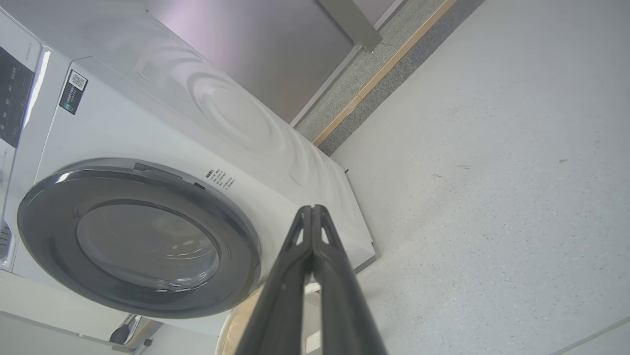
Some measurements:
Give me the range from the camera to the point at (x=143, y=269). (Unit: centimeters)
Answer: Around 59.3 cm.
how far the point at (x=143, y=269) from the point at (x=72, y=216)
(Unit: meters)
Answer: About 0.216 m, straight-line.
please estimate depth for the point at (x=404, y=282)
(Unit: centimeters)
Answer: The point at (x=404, y=282) sits about 54.2 cm away.
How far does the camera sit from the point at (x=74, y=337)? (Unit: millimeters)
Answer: Close to 1511 mm.
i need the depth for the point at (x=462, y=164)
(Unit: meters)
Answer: Estimated at 0.596 m.
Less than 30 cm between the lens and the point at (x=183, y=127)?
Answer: No.
